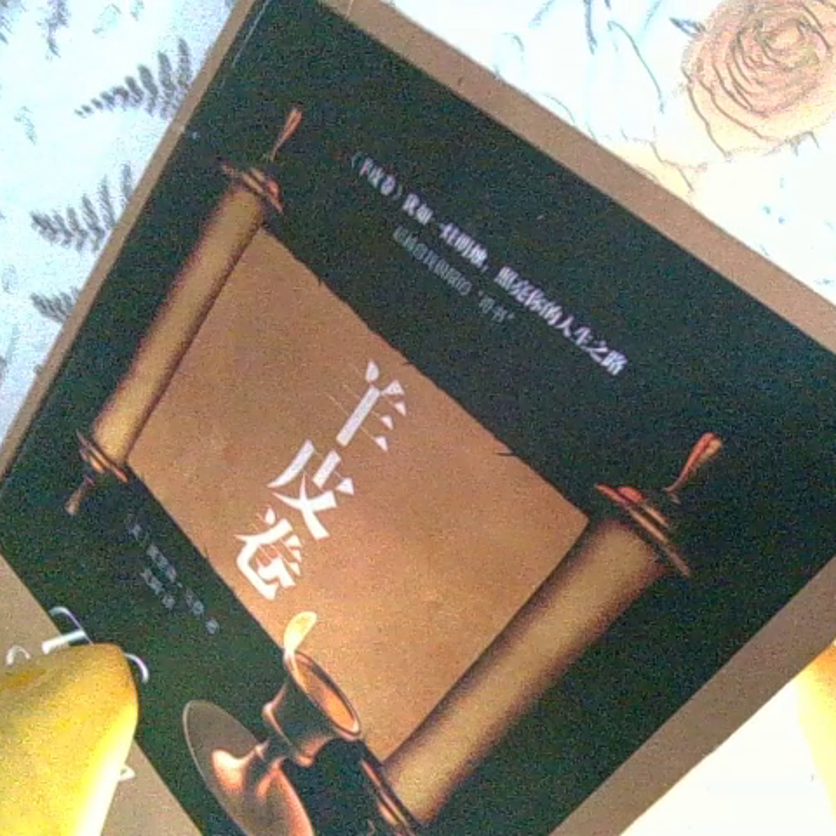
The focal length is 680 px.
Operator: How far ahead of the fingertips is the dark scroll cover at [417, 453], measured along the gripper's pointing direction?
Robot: 0.030 metres
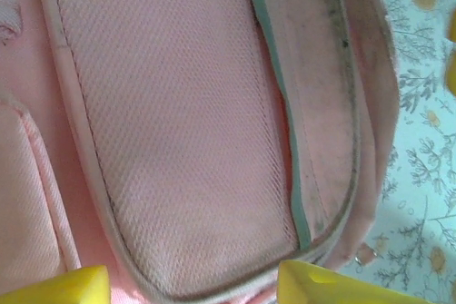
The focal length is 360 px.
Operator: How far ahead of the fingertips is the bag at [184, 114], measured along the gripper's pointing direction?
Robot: 0.063 metres
